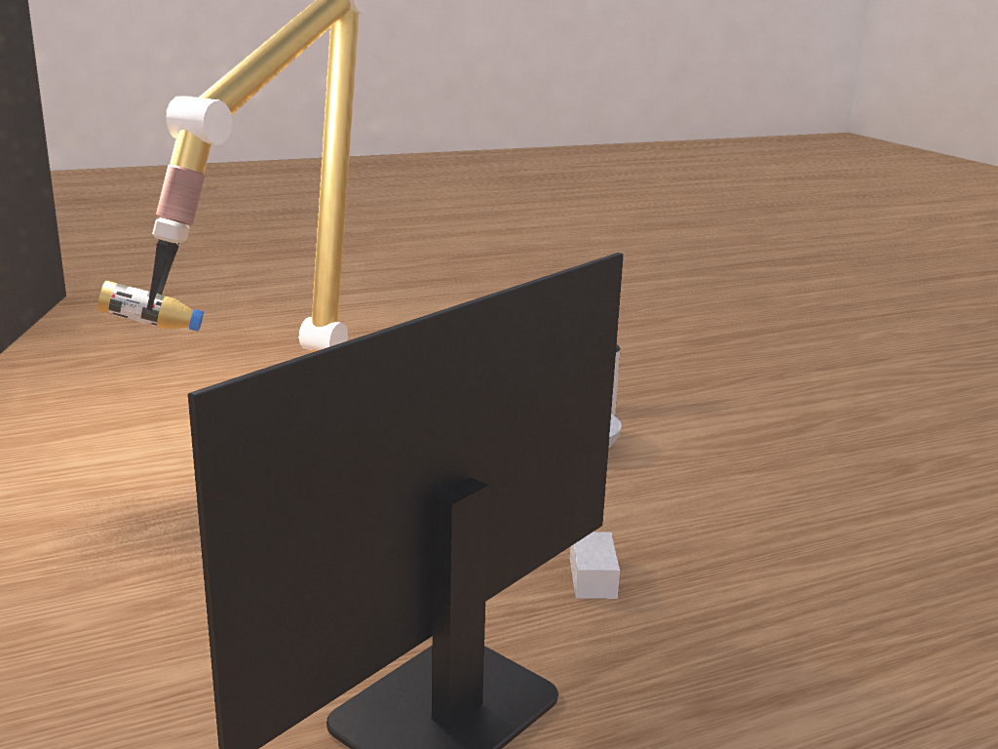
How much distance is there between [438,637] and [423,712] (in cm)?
11.1

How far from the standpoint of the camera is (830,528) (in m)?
1.55

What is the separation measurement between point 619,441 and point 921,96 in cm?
369.3

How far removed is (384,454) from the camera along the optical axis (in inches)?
37.43

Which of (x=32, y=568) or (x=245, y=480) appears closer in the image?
(x=245, y=480)

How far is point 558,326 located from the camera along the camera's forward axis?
111.4cm

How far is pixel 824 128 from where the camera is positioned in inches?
202.32

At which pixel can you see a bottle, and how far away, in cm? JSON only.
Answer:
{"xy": [137, 306], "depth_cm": 147.2}

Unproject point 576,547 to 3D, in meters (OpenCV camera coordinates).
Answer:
(0.103, 0.230, 1.390)

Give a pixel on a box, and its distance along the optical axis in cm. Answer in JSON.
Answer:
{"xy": [594, 567], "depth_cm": 134.7}

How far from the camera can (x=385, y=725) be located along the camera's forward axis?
1110 mm

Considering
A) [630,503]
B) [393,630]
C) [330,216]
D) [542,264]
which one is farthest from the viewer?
[542,264]

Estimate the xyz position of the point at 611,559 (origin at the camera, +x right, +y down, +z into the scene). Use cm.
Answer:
(14.7, 24.1, 136.5)

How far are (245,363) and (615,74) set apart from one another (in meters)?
2.97

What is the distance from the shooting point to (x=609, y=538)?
1413 millimetres

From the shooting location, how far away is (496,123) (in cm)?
441.6

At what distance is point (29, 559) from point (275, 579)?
0.69 meters

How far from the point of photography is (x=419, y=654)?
1222 millimetres

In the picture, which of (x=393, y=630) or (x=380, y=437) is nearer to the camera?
(x=380, y=437)
